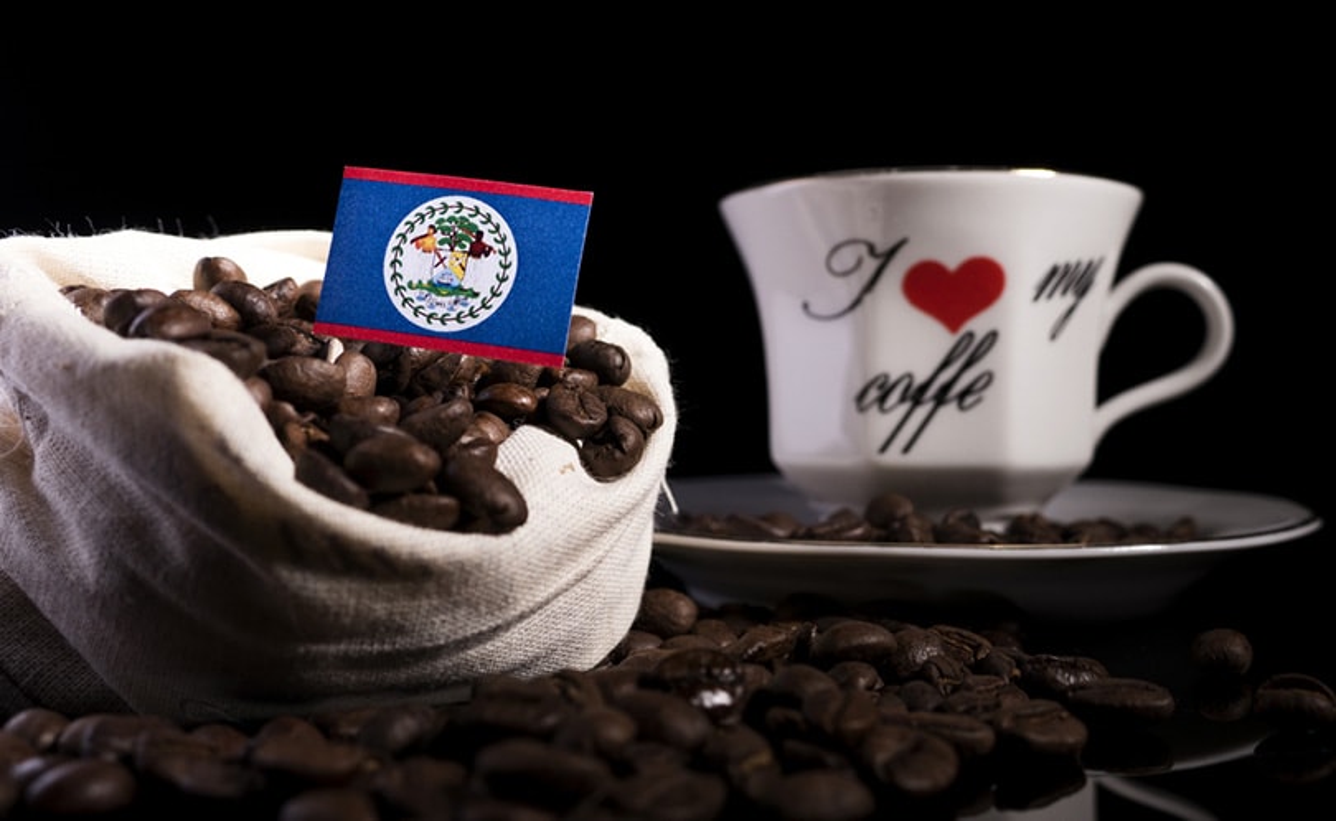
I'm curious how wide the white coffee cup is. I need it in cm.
9.7 centimeters.
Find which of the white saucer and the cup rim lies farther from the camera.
The cup rim.
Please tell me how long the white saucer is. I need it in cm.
12.3 centimeters.
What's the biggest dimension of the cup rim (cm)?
8.5 centimeters.
